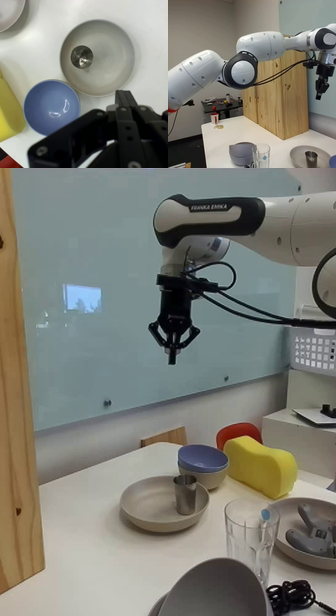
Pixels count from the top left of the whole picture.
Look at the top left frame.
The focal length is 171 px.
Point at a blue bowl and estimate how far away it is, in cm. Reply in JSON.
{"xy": [50, 107], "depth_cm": 51.3}
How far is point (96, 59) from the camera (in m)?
0.534
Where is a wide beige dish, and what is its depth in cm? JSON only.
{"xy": [113, 58], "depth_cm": 53.8}
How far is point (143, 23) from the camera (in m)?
0.537
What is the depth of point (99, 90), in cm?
54.8
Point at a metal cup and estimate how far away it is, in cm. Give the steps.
Location: (81, 57)
Endpoints: (82, 45), (82, 69)
Size in the image = 69 - 45 = 24 px
Actual size ≈ 6.1 cm
Distance from the camera = focal length * actual size / size in the image = 171 * 6.1 / 24 = 43.5 cm
